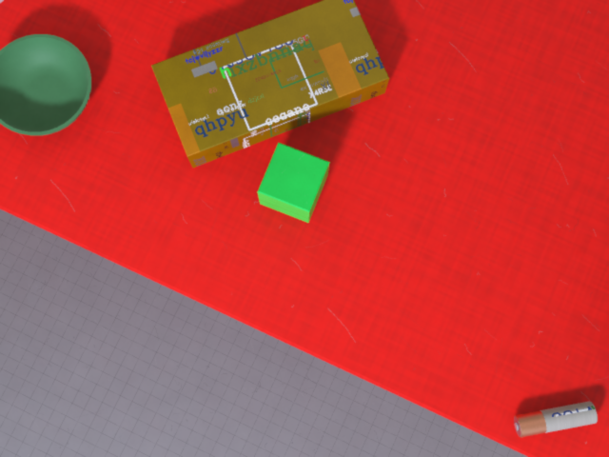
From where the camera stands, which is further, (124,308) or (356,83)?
(124,308)

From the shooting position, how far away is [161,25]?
71.7 cm

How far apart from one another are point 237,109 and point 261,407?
2.305ft

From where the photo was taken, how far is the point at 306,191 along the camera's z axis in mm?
639

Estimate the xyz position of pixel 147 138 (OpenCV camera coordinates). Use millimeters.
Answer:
(-142, -81, 696)

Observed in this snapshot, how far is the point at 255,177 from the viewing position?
2.262 feet

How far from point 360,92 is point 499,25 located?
0.515ft

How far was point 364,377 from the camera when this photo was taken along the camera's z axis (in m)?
0.657

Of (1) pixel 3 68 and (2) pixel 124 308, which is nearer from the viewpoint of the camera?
(1) pixel 3 68

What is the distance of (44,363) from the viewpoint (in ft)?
4.121

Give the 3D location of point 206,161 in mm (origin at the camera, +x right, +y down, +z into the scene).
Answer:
(-88, -60, 686)

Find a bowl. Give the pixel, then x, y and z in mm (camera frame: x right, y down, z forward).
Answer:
[42,85], at (-239, -130, 700)

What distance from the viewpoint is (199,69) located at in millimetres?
669

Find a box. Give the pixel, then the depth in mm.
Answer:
(270, 79), 668 mm

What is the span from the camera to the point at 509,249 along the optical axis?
2.226 feet

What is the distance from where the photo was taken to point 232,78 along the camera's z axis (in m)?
0.668

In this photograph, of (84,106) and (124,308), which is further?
(124,308)

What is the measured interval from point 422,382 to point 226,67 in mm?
319

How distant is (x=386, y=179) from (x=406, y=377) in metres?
0.175
